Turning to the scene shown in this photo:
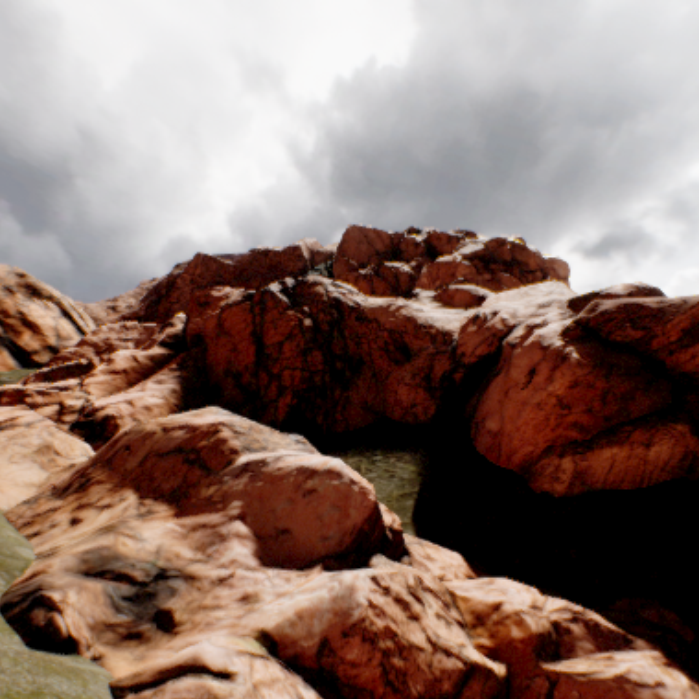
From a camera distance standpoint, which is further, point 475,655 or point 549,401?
point 549,401

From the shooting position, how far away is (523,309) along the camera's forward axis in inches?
1350

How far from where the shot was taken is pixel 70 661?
36.3 feet

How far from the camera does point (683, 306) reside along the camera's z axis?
2666cm

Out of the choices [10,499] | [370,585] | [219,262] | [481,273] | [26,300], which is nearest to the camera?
[370,585]

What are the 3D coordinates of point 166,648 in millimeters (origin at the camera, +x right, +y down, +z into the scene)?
(-3999, 6575, 12310)

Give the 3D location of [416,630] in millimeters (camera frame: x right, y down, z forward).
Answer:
(1612, 6725, 13381)

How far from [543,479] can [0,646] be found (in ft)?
72.1

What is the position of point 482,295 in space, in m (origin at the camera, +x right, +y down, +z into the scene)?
(10.80, -4.12, 48.02)

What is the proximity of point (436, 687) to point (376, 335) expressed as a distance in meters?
29.1

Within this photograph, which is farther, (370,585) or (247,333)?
(247,333)

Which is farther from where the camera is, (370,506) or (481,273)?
(481,273)

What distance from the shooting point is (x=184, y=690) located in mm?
10178

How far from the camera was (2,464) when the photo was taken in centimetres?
2295

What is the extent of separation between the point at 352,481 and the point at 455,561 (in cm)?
757

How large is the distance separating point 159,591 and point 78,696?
3.94 m

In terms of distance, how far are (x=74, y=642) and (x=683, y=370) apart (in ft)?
85.0

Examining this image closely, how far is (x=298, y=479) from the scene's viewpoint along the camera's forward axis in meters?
17.0

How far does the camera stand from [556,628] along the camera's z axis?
16220 millimetres

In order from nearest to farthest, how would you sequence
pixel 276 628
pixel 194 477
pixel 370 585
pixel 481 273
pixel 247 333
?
pixel 276 628, pixel 370 585, pixel 194 477, pixel 247 333, pixel 481 273

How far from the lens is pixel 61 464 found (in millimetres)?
24572

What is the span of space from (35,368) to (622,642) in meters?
51.4

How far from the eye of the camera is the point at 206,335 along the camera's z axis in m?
41.6
